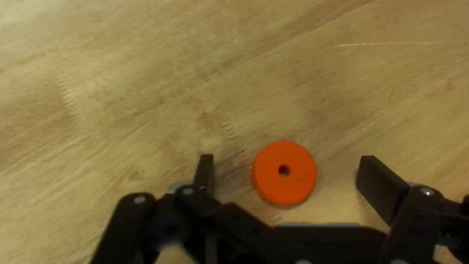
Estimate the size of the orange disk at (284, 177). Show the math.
Real size ~ 3.7 cm
Edge pixels: (284, 140), (284, 204)
Size in pixels = 204 - 140 = 64 px
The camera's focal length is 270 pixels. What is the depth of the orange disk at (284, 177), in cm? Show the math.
Distance = focal length * real size / size in pixels = 270 * 3.7 / 64 = 15.6 cm
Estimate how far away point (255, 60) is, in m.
0.19
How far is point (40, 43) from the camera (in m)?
0.18
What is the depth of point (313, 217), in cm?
15.8
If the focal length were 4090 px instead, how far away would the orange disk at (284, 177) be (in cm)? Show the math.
Distance = focal length * real size / size in pixels = 4090 * 3.7 / 64 = 236.5 cm
